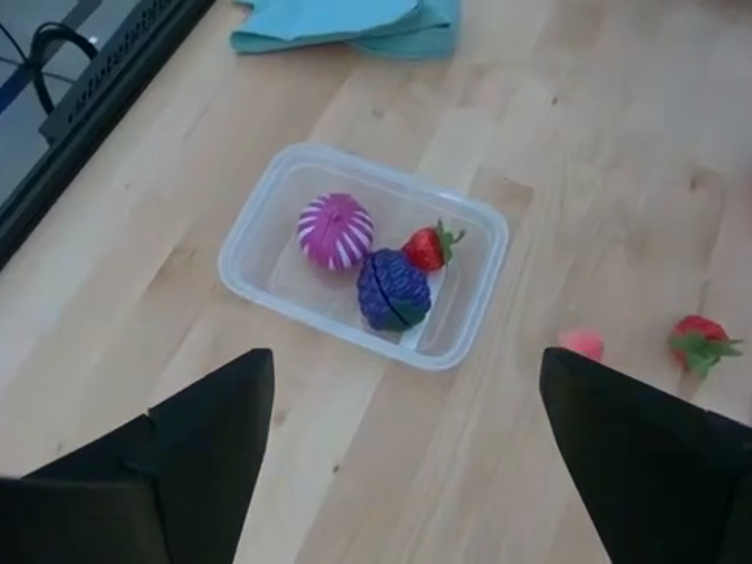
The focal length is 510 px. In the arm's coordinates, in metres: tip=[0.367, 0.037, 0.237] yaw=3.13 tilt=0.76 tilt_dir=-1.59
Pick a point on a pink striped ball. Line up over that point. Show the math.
Pink striped ball: at (336, 221)
Going straight down, the gripper lands at: (381, 465)
Gap right in the picture ≈ -0.031 m
Gap up in the picture ≈ 0.158 m
Picture right, in the arm's axes = (cos(yaw), sin(yaw)) = (cos(3.13), sin(3.13)) = (-1.000, 0.012)
Picture up, in the arm's axes = (-sin(yaw), cos(yaw)) = (-0.012, -1.000)
Move = gap right × picture right + gap up × picture up = -0.031 × (-1.000, 0.012) + 0.158 × (-0.012, -1.000) = (0.029, -0.158) m
New position = tip + move = (0.367, 0.037) + (0.029, -0.158) = (0.396, -0.121) m
Distance to move = √(0.029² + (-0.158)²) = 0.161 m
Lined up already (within 0.02 m)? 0.161 ≥ 0.02, so no
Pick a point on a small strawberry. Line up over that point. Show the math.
Small strawberry: at (701, 343)
Going straight down, the gripper lands at: (381, 465)
Gap right in the picture ≈ 0.210 m
Gap up in the picture ≈ 0.071 m
Picture right, in the arm's axes = (cos(yaw), sin(yaw)) = (cos(3.13), sin(3.13)) = (-1.000, 0.012)
Picture up, in the arm's axes = (-sin(yaw), cos(yaw)) = (-0.012, -1.000)
Move = gap right × picture right + gap up × picture up = 0.210 × (-1.000, 0.012) + 0.071 × (-0.012, -1.000) = (-0.211, -0.068) m
New position = tip + move = (0.367, 0.037) + (-0.211, -0.068) = (0.156, -0.031) m
Distance to move = √((-0.211)² + (-0.068)²) = 0.222 m
Lined up already (within 0.02 m)? 0.222 ≥ 0.02, so no
